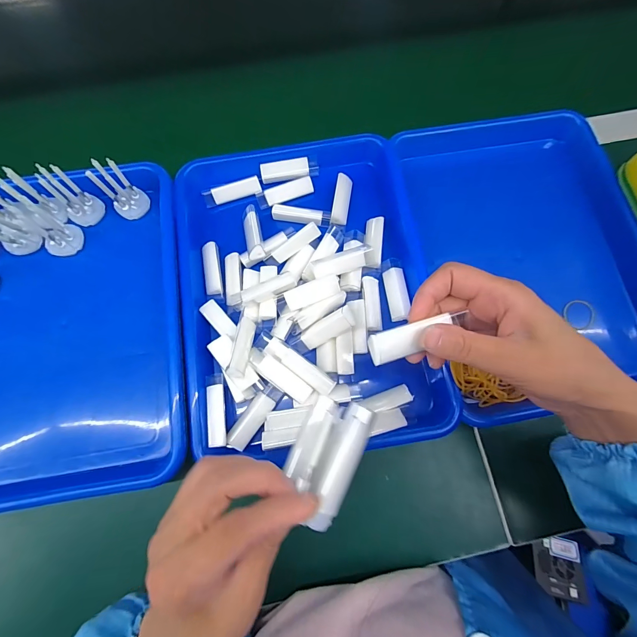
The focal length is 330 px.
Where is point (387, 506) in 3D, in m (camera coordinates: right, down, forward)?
(0.067, 0.181, 0.317)

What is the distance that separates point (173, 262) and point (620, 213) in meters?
0.491

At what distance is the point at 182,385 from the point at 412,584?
0.260 m

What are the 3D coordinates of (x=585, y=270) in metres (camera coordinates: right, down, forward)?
(0.332, -0.060, 0.408)

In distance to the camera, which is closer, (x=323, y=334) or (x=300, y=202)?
(x=323, y=334)

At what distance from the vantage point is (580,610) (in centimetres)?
45.5

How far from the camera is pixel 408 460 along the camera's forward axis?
0.326 meters

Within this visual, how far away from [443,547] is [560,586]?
13.01 inches

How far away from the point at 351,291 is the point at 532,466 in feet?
0.827

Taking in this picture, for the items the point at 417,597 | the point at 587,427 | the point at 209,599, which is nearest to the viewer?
the point at 209,599

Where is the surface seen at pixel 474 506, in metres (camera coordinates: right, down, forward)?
(0.149, 0.180, 0.314)

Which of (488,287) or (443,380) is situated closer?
(488,287)

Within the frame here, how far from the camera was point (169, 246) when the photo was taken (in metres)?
0.337

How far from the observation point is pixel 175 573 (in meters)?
0.162

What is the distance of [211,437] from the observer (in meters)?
0.301

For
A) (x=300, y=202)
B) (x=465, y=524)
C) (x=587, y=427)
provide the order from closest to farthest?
1. (x=587, y=427)
2. (x=465, y=524)
3. (x=300, y=202)

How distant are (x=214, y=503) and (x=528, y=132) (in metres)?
0.521

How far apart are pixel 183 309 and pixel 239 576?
0.230m

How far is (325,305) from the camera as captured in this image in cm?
33.3

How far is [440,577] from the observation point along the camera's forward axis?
0.277m

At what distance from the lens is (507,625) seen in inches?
9.33

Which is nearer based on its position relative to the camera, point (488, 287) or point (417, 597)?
point (488, 287)

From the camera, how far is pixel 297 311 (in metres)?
0.329
